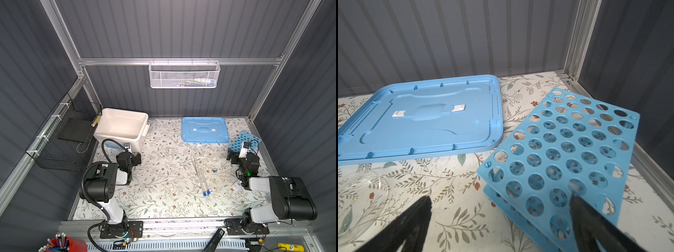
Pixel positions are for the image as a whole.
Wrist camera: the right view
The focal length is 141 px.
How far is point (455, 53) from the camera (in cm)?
41.2
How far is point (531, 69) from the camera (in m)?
0.465
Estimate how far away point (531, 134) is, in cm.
19.1
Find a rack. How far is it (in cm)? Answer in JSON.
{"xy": [564, 152], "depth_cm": 16.6}
